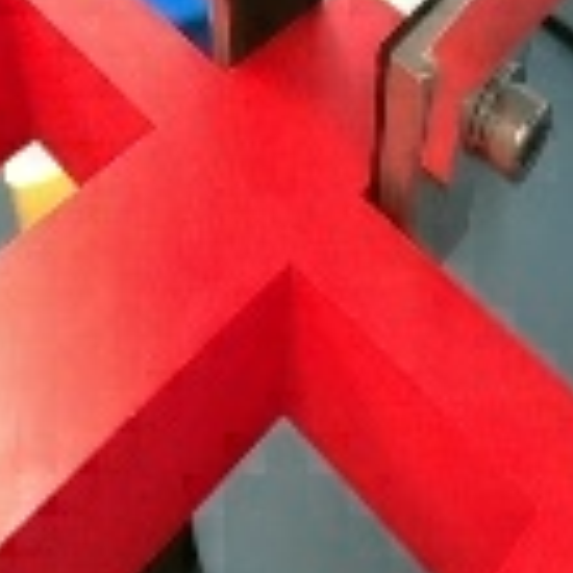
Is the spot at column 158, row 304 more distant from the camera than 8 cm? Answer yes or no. yes
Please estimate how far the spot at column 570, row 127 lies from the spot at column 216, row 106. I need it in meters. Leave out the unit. 0.324
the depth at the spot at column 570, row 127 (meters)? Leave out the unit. 0.417
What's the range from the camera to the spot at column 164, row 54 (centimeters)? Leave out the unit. 14.2
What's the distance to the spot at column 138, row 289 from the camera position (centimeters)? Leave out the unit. 11.6
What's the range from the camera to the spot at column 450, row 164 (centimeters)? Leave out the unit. 11.6
